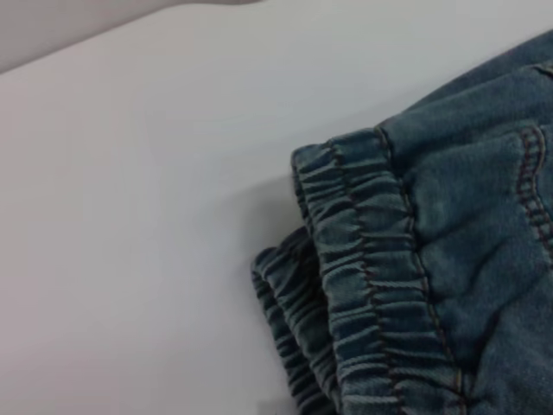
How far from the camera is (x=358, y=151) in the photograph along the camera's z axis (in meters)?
0.221

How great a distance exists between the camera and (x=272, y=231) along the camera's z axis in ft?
0.861

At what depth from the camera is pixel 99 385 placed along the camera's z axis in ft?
0.798

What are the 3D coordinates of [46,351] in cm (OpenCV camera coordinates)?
(-10.7, 6.8, 25.4)

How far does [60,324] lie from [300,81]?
18.0 cm

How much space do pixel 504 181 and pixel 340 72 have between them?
0.399 feet

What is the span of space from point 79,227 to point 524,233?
21.3 centimetres

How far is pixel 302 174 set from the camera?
0.223 metres

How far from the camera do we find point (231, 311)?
0.249 metres

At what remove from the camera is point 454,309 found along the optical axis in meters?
0.198

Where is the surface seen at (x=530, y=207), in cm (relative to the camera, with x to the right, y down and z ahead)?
(10.2, -0.1, 20.9)

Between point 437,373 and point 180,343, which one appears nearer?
point 437,373

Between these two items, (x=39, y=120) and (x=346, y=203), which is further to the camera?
(x=39, y=120)

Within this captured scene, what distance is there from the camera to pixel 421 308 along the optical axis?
199mm

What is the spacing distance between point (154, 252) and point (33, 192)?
8.3 centimetres

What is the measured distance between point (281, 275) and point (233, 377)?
5.1 cm

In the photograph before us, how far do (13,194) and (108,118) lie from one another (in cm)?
6.7

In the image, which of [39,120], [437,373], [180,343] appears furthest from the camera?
[39,120]

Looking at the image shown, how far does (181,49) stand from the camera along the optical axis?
0.322m

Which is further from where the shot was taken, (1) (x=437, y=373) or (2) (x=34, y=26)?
(2) (x=34, y=26)

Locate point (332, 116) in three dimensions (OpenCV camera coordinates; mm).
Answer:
(33, -51, 286)

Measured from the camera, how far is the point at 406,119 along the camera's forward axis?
22.5cm

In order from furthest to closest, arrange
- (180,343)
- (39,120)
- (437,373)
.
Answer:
(39,120), (180,343), (437,373)
